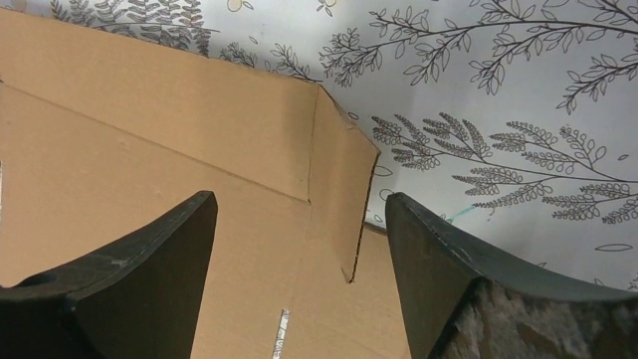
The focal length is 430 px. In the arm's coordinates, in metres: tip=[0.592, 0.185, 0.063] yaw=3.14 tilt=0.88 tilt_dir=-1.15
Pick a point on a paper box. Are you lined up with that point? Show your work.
Paper box: pixel (60, 125)
Going straight down, the gripper lands at: (326, 187)
Offset right in the image: about -0.209 m
Offset up in the image: about 0.020 m
Image right, in the arm's axes = (cos(yaw), sin(yaw)) = (cos(3.14), sin(3.14)) = (-1.000, 0.002)
Image up, in the arm's axes = (-sin(yaw), cos(yaw)) = (-0.002, -1.000)
Move = offset right * image right + offset up * image up = -0.209 * (-1.000, 0.002) + 0.020 * (-0.002, -1.000) = (0.209, -0.020) m
Target = tip + move = (0.592, 0.185) + (0.209, -0.020) = (0.801, 0.165) m
Length of the move = sqrt(0.209^2 + (-0.020)^2) = 0.210 m
Lined up (within 0.02 m)? 0.210 >= 0.02, so no
